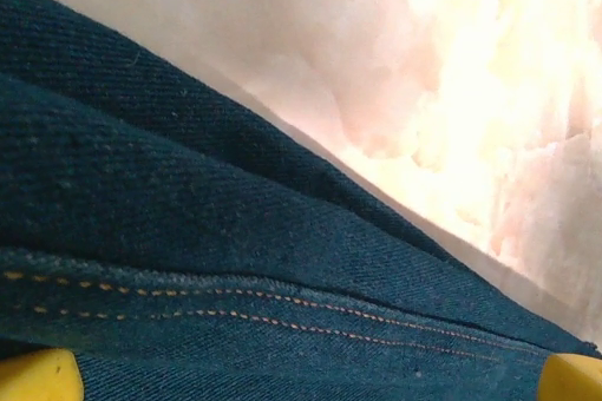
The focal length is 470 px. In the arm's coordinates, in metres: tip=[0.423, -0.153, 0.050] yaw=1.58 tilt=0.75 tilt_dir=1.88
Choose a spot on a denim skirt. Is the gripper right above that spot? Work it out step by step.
Denim skirt: pixel (170, 215)
Spot straight below the gripper: (275, 352)
Offset right in the picture: about -0.022 m
Offset up in the picture: about 0.035 m
Picture right, in the arm's axes = (cos(yaw), sin(yaw)) = (cos(1.58), sin(1.58)) = (-0.009, 1.000)
Picture up, in the arm's axes = (-sin(yaw), cos(yaw)) = (-1.000, -0.009)
Move = offset right * picture right + offset up * picture up = -0.022 * (-0.009, 1.000) + 0.035 * (-1.000, -0.009) = (-0.035, -0.022) m
New position = tip + move = (0.423, -0.153) + (-0.035, -0.022) = (0.388, -0.175) m
Length of the move = sqrt((-0.035)^2 + (-0.022)^2) = 0.041 m
Lined up (within 0.02 m)? 0.041 >= 0.02, so no
